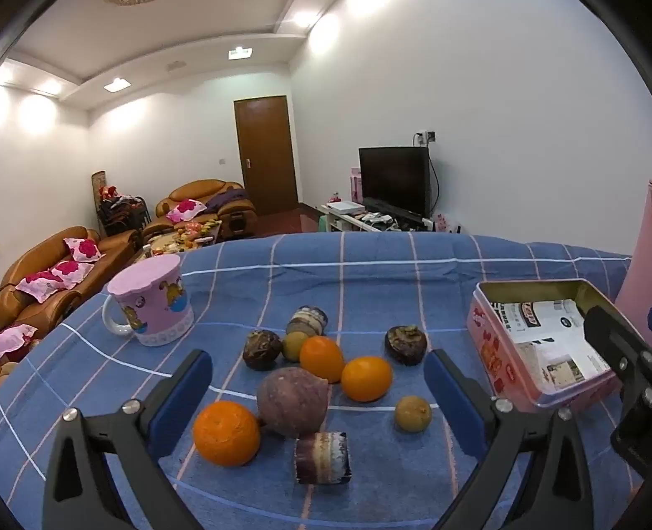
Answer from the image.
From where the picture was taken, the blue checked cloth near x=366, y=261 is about 12.0 inches away.
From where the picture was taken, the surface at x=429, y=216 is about 59.8 inches away.
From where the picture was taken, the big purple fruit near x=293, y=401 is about 5.3 inches away.
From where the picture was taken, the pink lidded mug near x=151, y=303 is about 8.9 inches away.
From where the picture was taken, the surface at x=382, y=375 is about 6.7 inches away.
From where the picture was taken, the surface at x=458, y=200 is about 53.4 inches away.
